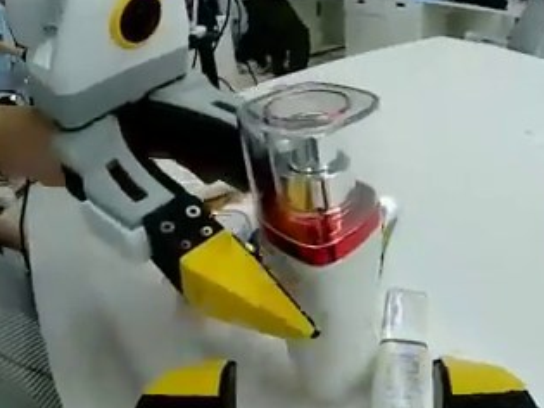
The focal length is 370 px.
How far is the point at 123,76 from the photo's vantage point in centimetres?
14.7

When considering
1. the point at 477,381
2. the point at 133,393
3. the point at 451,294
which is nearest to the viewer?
the point at 477,381

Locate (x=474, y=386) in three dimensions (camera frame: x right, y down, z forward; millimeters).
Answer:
(50, 48, 75)

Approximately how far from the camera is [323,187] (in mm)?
112

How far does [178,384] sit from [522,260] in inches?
10.56

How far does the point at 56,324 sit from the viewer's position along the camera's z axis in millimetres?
266

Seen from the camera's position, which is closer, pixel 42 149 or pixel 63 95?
pixel 63 95

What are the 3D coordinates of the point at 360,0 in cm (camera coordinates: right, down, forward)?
(64.9, -164.2, 255.2)

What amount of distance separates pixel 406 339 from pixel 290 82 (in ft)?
1.929

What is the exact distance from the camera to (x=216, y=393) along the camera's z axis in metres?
0.087

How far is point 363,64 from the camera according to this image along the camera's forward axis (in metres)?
0.739

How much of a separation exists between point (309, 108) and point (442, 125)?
1.353 ft

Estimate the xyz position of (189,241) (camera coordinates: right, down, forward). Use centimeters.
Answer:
(-3.1, 1.4, 13.3)

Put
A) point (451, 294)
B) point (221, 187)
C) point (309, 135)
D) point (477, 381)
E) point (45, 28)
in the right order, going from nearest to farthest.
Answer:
point (477, 381) → point (309, 135) → point (45, 28) → point (451, 294) → point (221, 187)

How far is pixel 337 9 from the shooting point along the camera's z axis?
335.7 cm

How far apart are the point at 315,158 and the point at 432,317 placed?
17.1 centimetres

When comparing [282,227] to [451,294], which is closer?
[282,227]

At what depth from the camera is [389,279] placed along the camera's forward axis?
25.2 cm

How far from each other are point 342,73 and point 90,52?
0.637 meters

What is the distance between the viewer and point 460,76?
0.625 m

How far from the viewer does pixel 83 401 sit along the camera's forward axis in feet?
0.667

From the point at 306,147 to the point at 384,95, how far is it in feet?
1.693

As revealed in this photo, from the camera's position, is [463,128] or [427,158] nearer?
[427,158]
